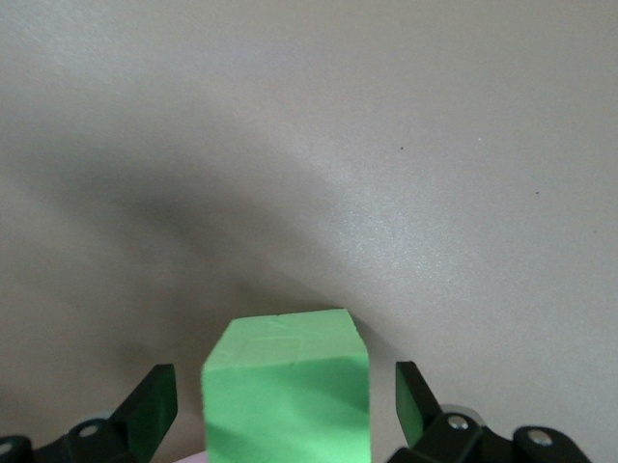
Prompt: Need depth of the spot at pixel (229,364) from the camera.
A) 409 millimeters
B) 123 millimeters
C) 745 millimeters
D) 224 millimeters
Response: B) 123 millimeters

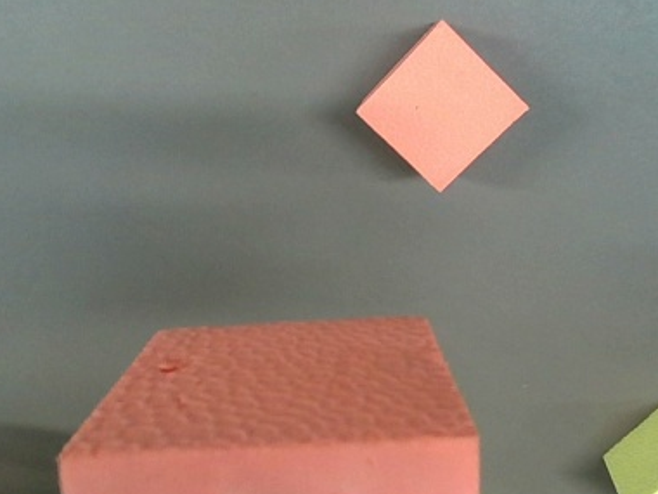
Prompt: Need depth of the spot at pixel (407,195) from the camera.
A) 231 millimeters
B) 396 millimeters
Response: B) 396 millimeters

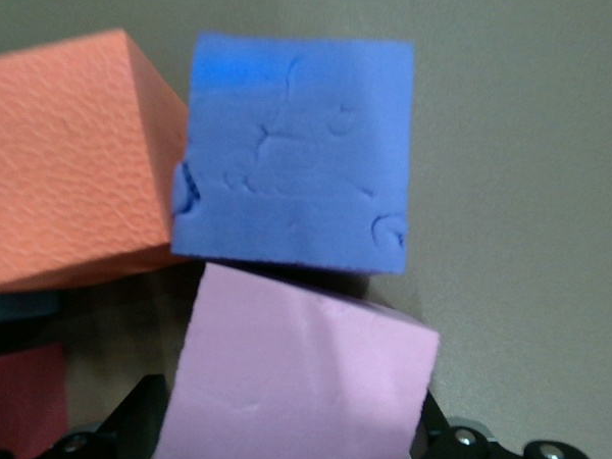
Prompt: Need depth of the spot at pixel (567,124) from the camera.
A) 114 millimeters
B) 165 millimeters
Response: B) 165 millimeters

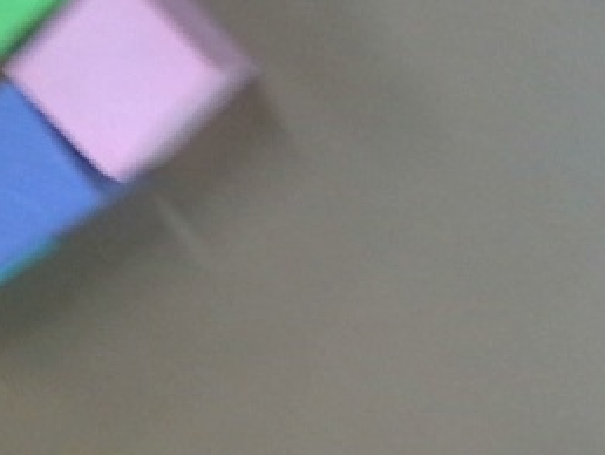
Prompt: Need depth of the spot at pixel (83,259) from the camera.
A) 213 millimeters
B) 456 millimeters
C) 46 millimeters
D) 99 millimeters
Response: B) 456 millimeters

